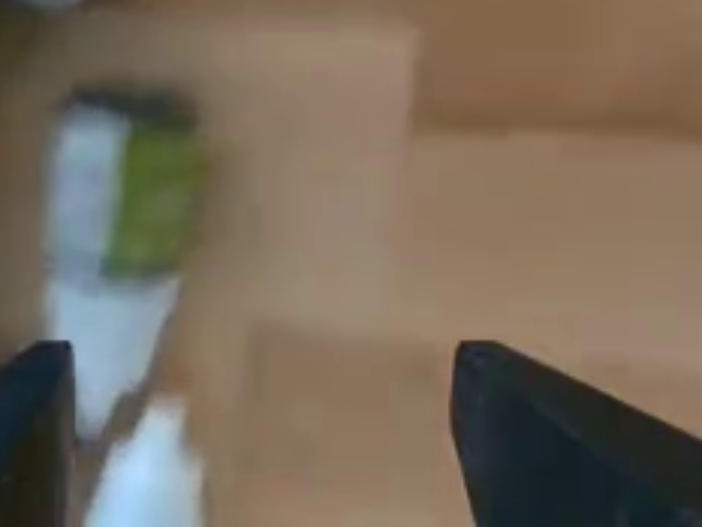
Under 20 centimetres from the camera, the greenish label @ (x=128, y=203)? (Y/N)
Y
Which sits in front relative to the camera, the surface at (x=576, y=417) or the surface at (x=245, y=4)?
the surface at (x=576, y=417)
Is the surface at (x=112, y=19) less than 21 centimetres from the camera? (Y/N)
Y
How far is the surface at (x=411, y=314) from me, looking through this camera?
14.1 centimetres
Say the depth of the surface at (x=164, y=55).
13.3 centimetres
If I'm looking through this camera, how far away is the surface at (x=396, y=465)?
14.9 centimetres
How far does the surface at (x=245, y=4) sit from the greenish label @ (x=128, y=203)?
3.1 centimetres
